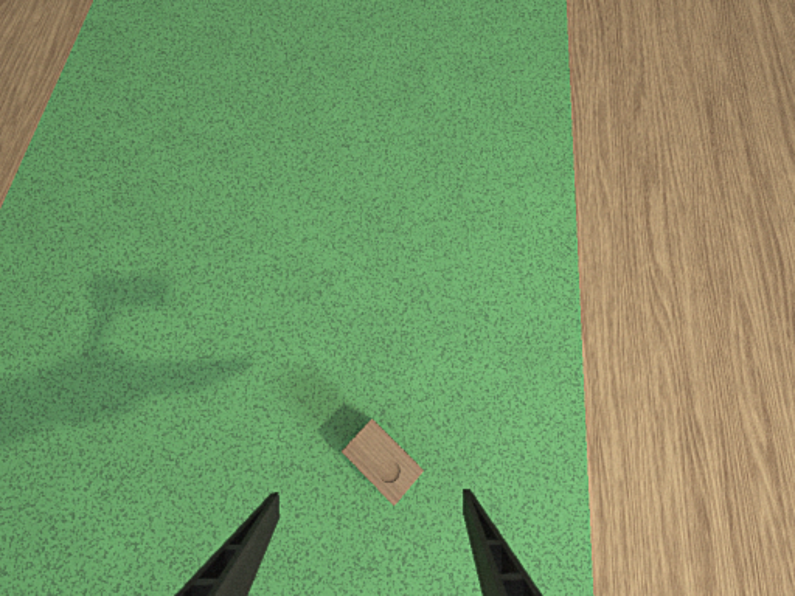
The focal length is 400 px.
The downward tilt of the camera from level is 73°.
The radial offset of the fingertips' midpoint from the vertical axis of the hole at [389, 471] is 1.0 in.
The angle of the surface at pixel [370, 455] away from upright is 90°.
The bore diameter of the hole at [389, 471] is 0.8 in.
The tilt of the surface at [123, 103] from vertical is 90°.
